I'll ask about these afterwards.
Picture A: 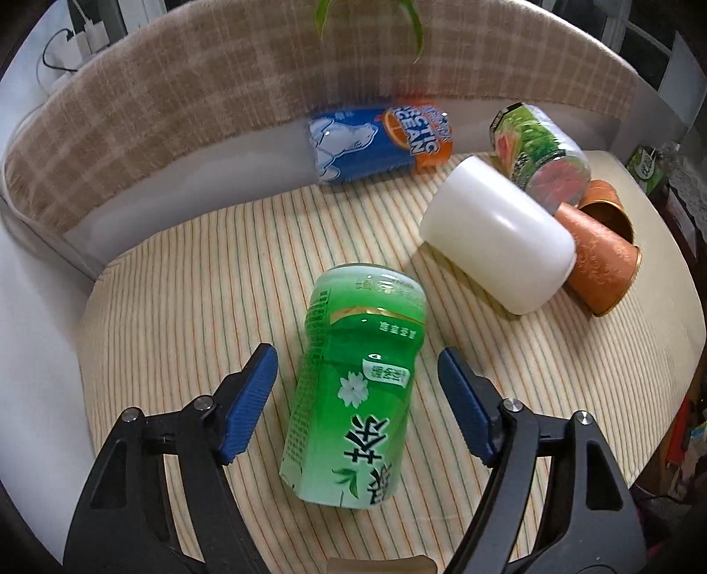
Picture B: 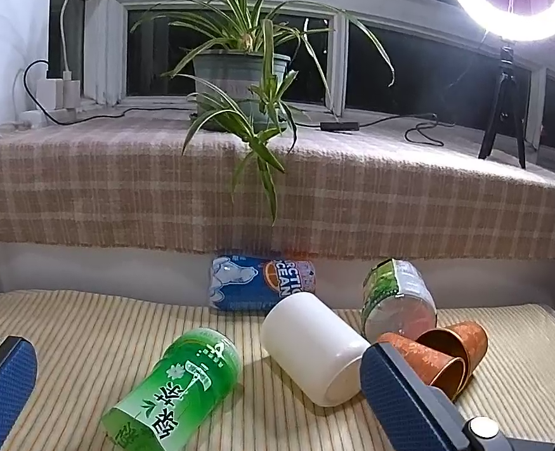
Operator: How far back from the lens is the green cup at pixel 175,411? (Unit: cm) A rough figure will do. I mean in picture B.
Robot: From the lens, the green cup at pixel 175,411 is about 24 cm away.
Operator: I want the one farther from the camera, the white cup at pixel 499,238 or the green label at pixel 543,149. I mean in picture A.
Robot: For the white cup at pixel 499,238 versus the green label at pixel 543,149, the deeper object is the green label.
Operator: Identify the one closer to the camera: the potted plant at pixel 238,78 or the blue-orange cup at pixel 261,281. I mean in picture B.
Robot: For the potted plant at pixel 238,78 versus the blue-orange cup at pixel 261,281, closer to the camera is the blue-orange cup.
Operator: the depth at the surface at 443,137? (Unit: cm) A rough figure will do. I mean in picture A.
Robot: Along the camera's viewing axis, the surface at 443,137 is 21 cm out.
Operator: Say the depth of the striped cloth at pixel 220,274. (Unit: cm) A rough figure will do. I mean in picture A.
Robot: The distance from the camera to the striped cloth at pixel 220,274 is 20 cm.
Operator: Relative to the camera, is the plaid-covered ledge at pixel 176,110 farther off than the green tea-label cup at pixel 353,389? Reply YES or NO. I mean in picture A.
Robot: YES
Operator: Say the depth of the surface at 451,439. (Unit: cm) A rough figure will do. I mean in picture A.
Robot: The distance between the lens and the surface at 451,439 is 14 cm.
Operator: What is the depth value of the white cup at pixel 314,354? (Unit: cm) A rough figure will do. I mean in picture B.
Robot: The depth of the white cup at pixel 314,354 is 32 cm.
